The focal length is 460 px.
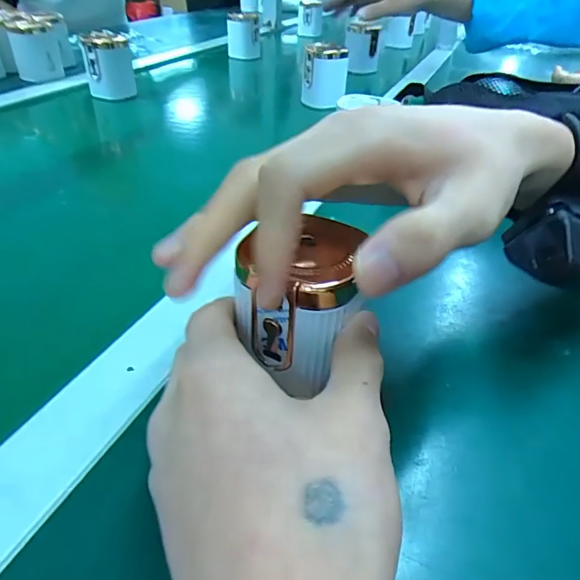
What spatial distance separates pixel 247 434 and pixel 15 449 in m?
0.13

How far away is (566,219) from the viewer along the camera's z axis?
21.7cm

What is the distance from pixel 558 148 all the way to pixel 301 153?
13.2 centimetres

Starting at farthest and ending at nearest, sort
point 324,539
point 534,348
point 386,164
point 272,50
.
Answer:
point 272,50, point 534,348, point 386,164, point 324,539

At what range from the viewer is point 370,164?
0.551 ft

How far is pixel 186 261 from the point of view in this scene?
17.5 cm

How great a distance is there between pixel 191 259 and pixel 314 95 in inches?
20.10

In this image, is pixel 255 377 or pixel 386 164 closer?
pixel 255 377

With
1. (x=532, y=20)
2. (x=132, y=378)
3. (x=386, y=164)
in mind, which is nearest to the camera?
(x=386, y=164)

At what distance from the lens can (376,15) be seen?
689 mm

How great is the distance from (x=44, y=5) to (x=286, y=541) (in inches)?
52.55

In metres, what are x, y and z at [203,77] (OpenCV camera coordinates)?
(-0.163, -0.401, 0.873)

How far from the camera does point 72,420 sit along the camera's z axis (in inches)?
8.21

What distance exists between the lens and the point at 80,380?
8.89 inches

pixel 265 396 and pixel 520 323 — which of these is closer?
pixel 265 396

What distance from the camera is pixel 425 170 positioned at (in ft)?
0.57

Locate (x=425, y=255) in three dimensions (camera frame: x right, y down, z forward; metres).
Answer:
(0.045, -0.012, 0.155)

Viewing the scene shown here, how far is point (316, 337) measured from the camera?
7.36 inches

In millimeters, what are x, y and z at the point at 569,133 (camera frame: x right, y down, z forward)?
(134, -75, 223)

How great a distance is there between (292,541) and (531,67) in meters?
1.22

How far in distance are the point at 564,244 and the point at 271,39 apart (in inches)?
43.33

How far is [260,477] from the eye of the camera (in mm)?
122
